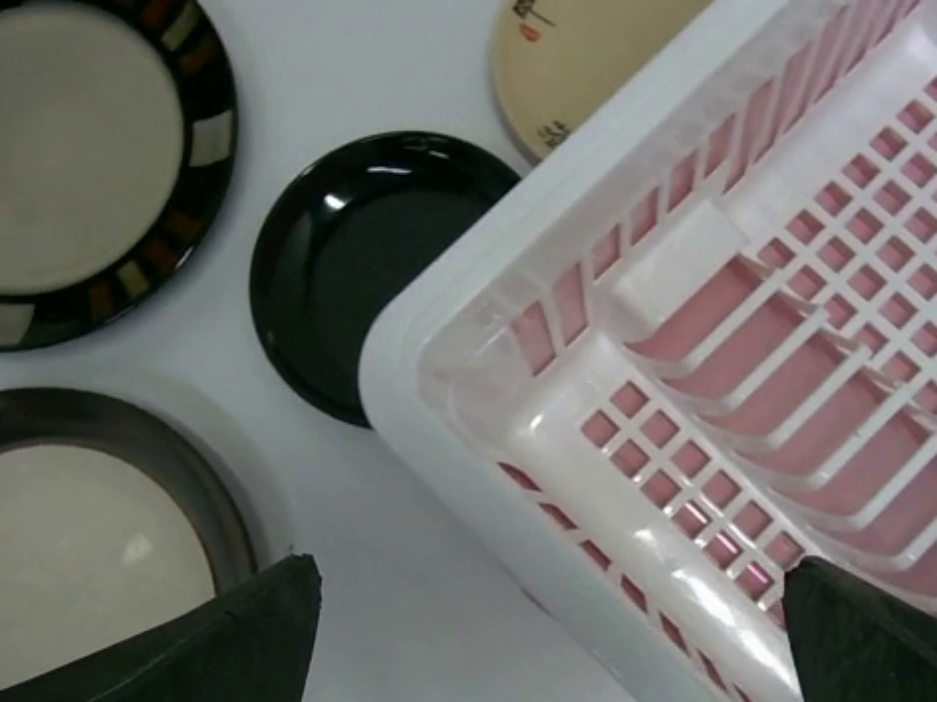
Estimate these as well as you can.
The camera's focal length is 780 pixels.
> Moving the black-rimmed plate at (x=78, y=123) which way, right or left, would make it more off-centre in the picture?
left
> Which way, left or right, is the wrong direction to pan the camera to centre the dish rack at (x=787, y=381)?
left
